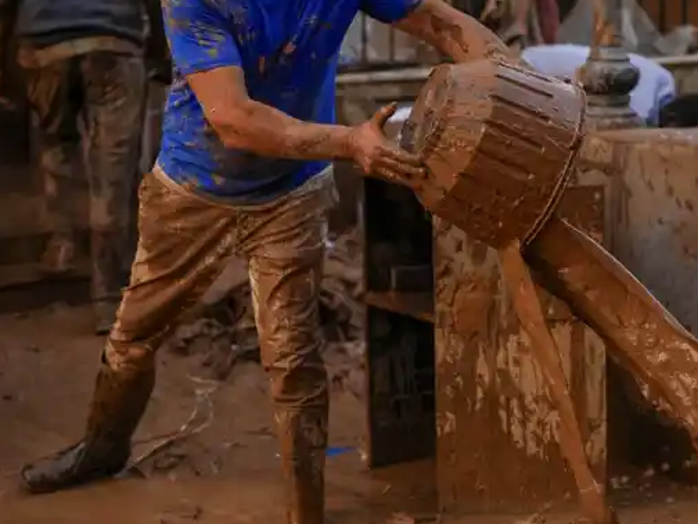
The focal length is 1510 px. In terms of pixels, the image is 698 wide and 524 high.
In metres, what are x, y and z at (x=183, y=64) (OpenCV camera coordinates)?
(-0.41, -0.49, 3.75)

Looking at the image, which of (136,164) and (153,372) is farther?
(136,164)

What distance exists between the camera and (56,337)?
267 inches

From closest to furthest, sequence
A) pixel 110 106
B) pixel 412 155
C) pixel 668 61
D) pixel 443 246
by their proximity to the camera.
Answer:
pixel 412 155
pixel 443 246
pixel 110 106
pixel 668 61

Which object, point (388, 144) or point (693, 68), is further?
point (693, 68)

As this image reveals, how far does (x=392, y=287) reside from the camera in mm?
4752

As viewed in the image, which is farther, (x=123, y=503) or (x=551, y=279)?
(x=123, y=503)

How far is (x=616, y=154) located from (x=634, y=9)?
19.1 feet

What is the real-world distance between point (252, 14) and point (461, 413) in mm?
1332

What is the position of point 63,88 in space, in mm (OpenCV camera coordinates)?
(-1266, -770, 6774)

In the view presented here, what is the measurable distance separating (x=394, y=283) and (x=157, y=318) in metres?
0.78

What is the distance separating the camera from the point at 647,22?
10155 millimetres

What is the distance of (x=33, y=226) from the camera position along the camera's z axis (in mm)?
7574

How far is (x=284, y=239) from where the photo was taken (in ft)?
13.6

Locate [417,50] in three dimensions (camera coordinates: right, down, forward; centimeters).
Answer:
(41, -126, 902)

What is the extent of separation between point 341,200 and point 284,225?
388 centimetres

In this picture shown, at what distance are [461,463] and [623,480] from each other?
0.57 m

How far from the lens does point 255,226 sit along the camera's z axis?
4166 mm

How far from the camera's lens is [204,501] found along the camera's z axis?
182 inches

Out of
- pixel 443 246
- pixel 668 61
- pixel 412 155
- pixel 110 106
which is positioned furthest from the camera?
pixel 668 61

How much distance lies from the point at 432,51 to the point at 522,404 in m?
4.81

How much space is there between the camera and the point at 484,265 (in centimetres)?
431

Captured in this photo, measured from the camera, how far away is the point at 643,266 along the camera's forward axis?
15.1 feet
